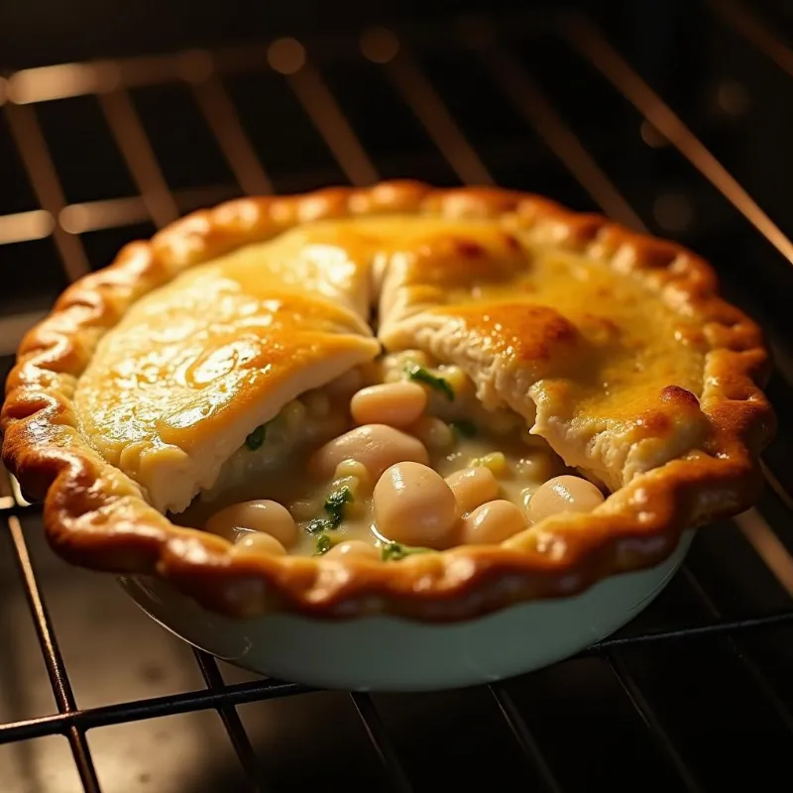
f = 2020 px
Length of the chopped parsley seen at 400,551 (cm)? Format: JSON
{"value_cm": 1.3}

